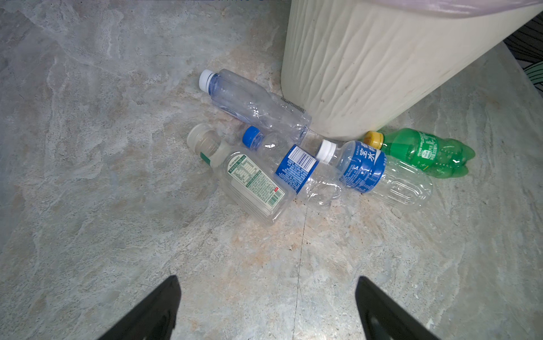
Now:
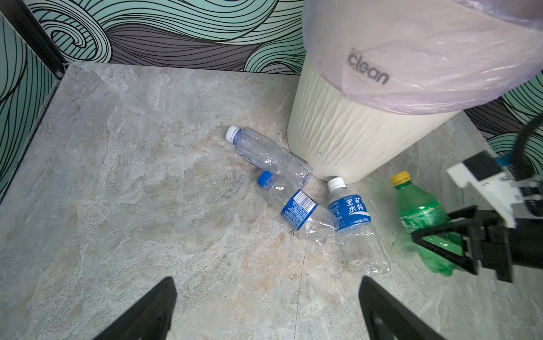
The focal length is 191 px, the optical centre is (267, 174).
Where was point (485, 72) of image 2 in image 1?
out of view
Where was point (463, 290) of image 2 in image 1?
[487, 246]
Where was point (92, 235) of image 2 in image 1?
[46, 220]
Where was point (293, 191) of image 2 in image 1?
[287, 148]
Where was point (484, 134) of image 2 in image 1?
[521, 63]
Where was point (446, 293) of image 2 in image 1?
[467, 251]
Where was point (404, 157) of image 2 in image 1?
[423, 98]
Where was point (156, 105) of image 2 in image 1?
[108, 53]
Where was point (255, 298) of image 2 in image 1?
[249, 275]
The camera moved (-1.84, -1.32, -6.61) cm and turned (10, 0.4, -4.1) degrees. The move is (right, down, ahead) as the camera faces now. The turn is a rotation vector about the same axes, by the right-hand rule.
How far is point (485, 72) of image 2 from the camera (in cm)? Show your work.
Match in image 1: out of view, so can't triangulate
Depth ≈ 16.2 cm
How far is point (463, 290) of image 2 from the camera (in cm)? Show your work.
Match in image 1: (487, 246)
Lens distortion: small, but non-square pixels can throw off triangulation
Depth ≈ 35.4 cm
